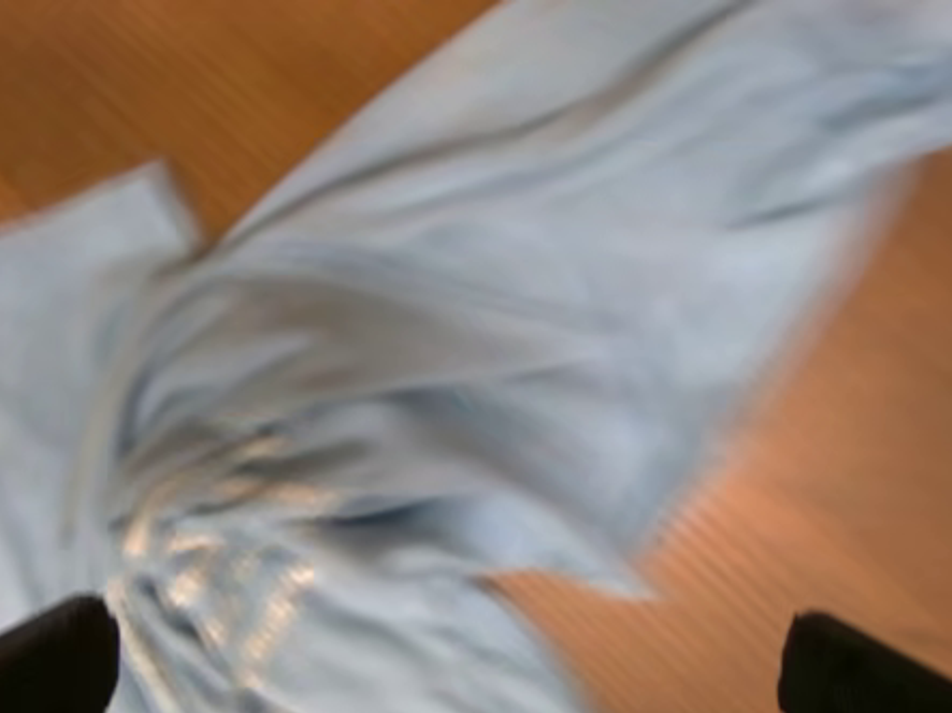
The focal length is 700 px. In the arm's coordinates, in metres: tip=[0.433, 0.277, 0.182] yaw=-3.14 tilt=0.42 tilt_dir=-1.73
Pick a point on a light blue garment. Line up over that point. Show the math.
Light blue garment: pixel (424, 387)
Spot straight below the gripper: (417, 457)
Error right in the image: about 0.002 m
Error up in the image: about 0.026 m
Image right, in the arm's axes = (cos(yaw), sin(yaw)) = (cos(-3.14), sin(-3.14)) = (-1.000, -0.002)
Image up, in the arm's axes = (-sin(yaw), cos(yaw)) = (0.002, -1.000)
Move = error right * image right + error up * image up = 0.002 * (-1.000, -0.002) + 0.026 * (0.002, -1.000) = (-0.002, -0.026) m
Target = tip + move = (0.433, 0.277) + (-0.002, -0.026) = (0.431, 0.251) m
Distance to move = sqrt((-0.002)^2 + (-0.026)^2) = 0.026 m
Lined up to begin with (within 0.02 m)? 0.026 >= 0.02, so no
